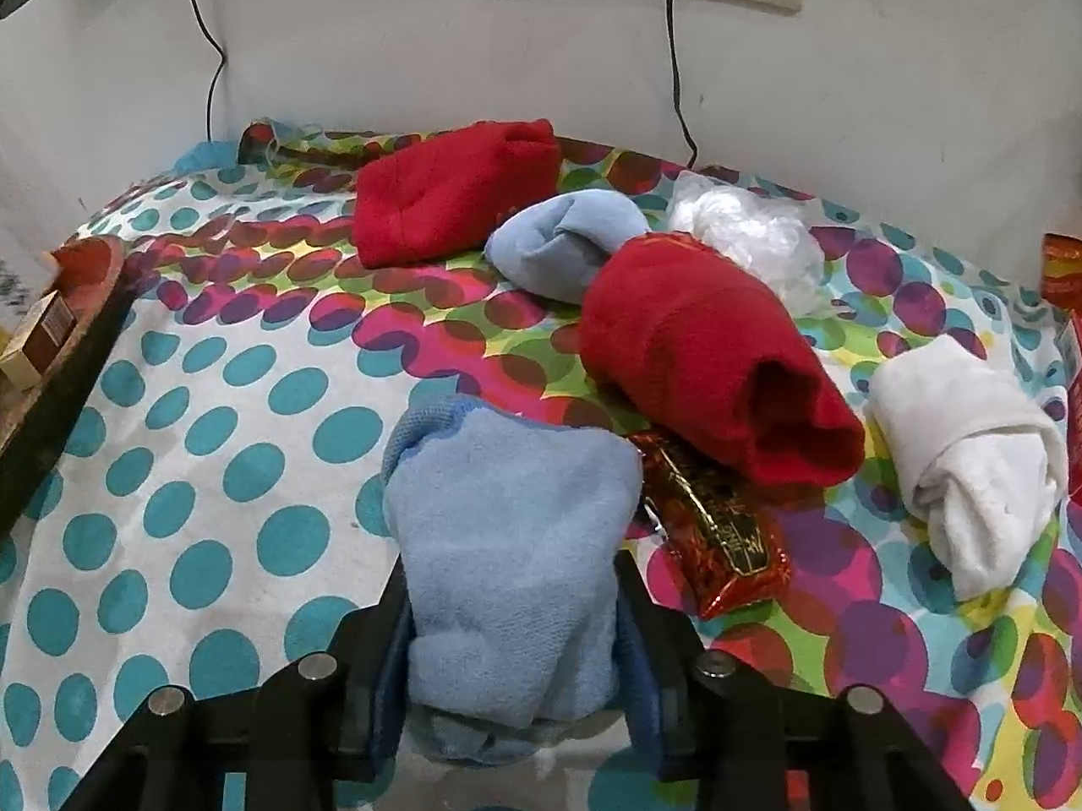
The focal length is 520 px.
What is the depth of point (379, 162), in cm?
23.3
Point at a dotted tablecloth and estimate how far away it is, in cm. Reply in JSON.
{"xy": [244, 470], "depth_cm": 16.3}
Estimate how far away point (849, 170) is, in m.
0.221
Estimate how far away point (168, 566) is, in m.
0.140
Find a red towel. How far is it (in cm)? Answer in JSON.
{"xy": [718, 361], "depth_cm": 10.1}
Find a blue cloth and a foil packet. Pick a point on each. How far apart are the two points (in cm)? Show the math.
Blue cloth: at (510, 538), depth ≈ 9.8 cm
Foil packet: at (718, 530), depth ≈ 11.2 cm
Gap across the image ≈ 4.8 cm
Depth gap = 11.2 − 9.8 = 1.4 cm
Straight-line distance = √(gap across the image² + depth gap²) = √(4.8² + 1.4²) = 5.0 cm
